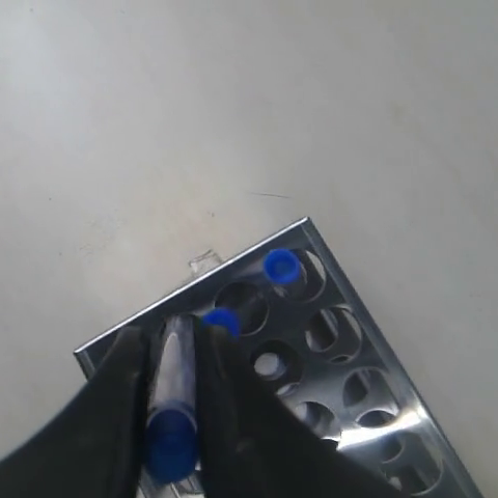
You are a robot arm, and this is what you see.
In a frame centered on the blue-capped tube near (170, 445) with image x pointing right, is the x coordinate of the blue cap near (280, 261) negative or positive?
(a) positive
(b) negative
a

Someone ordered these by distance from the lens, farthest first: the blue cap near (280, 261), then the blue-capped tube. Is that wrong or correct?
(a) wrong
(b) correct
b

Splitting the picture with one vertical line so the blue-capped tube and the blue cap near (280, 261) land on different sides, which side gets the blue cap near (280, 261): left or right?
(a) left
(b) right
b

With y measured upward from the image's bottom edge, which of the blue-capped tube or the blue cap near (280, 261) comes first when sorting by y descending?
(a) the blue cap
(b) the blue-capped tube
a

In a depth visualization where nearer surfaces are drawn brighter, which would appear brighter, the blue cap near (280, 261) or the blue-capped tube?
(a) the blue-capped tube
(b) the blue cap
a

